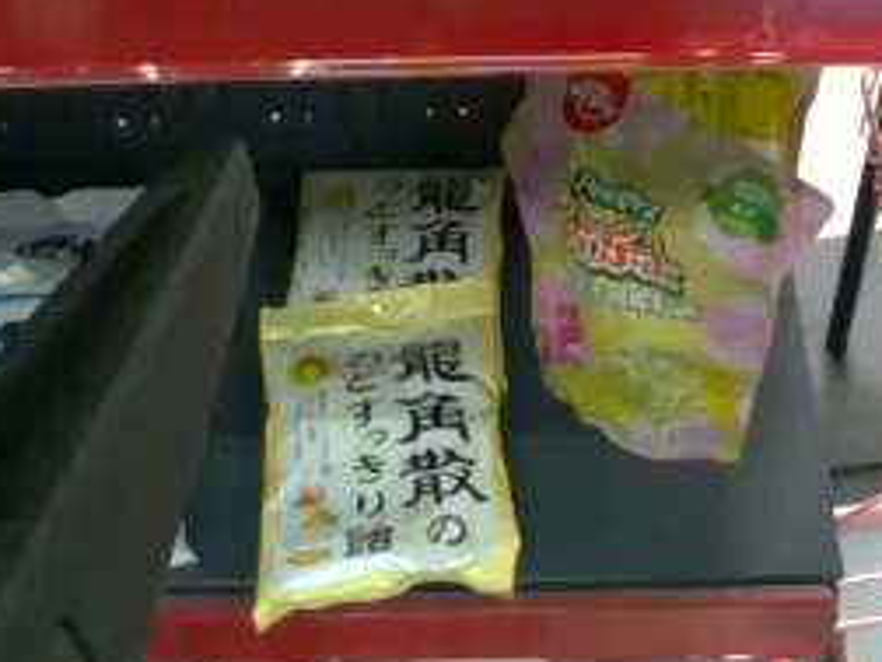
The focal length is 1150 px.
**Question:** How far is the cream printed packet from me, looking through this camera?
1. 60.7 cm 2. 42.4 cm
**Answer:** 1

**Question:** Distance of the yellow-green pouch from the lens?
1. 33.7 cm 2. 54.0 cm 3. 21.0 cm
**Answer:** 2

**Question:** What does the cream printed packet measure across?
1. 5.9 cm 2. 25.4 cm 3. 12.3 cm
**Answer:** 3

